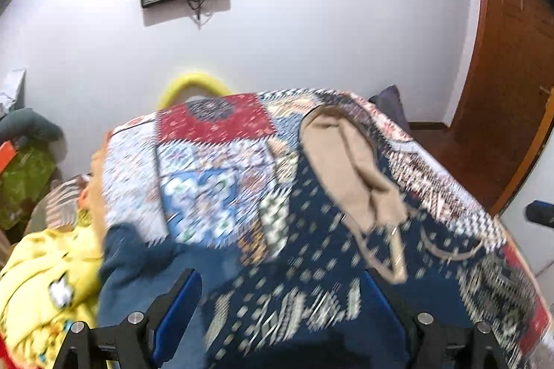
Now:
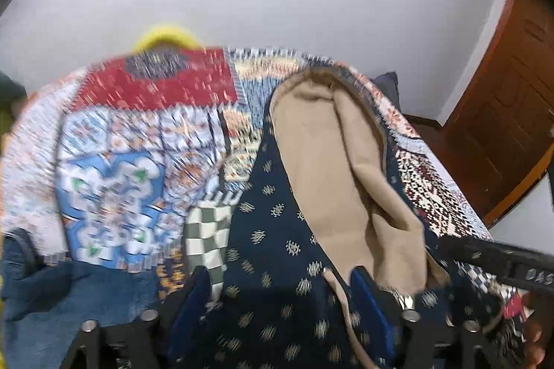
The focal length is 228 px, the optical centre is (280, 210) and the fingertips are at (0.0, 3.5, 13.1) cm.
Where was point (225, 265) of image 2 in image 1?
[287, 225]
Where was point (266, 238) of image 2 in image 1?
[310, 205]
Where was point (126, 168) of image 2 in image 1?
[212, 180]
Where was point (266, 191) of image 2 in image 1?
[306, 183]
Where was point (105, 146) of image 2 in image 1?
[194, 166]
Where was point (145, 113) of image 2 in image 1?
[216, 144]
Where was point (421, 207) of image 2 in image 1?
[413, 190]
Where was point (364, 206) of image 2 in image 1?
[365, 188]
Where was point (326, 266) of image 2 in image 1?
[345, 214]
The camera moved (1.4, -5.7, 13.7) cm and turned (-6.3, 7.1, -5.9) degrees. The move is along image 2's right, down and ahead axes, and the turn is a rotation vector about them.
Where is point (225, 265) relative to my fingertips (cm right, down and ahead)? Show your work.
In image 1: (287, 225)
Lens distortion: small
Corrected for the turn = (287, 225) rotated by (6.3, -7.1, 5.9) degrees = (258, 199)
Shift in y = 199 - 265 = -66 px
Pixels from centre = 199 - 210 = -11 px
Depth = (focal length * move down - pixels from centre * move ahead) / shift = (228 * (-5.7) - (-11) * 13.7) / (-66) = (-1299.6 - (-150.7)) / (-66) = -1148.9 / (-66) = 17.4 cm
Right of the camera ~ -4.4 cm
Down from the camera ~ 4.3 cm
Offset = (right, down, depth) - fingertips = (-4.4, 4.3, 17.4) - (0.0, 3.5, 13.1) = (-4.4, 0.8, 4.3) cm
Between the fingers? no
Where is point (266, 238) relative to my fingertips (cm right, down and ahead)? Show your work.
In image 1: (310, 205)
Lens distortion: small
Corrected for the turn = (310, 205) rotated by (6.3, -7.1, 5.9) degrees = (283, 182)
Shift in y = 182 - 238 = -56 px
Pixels from centre = 182 - 210 = -28 px
Depth = (focal length * move down - pixels from centre * move ahead) / shift = (228 * (-5.7) - (-28) * 13.7) / (-56) = (-1299.6 - (-383.6)) / (-56) = -916 / (-56) = 16.4 cm
Right of the camera = (x - centre x) * depth / focal length = (266 - 280) * 16.4 / 228 = -1.0 cm
Down from the camera = (y - centre y) * depth / focal length = (238 - 210) * 16.4 / 228 = 2.0 cm
Offset = (right, down, depth) - fingertips = (-1.0, 2.0, 16.4) - (0.0, 3.5, 13.1) = (-1.0, -1.5, 3.3) cm
Between the fingers? no
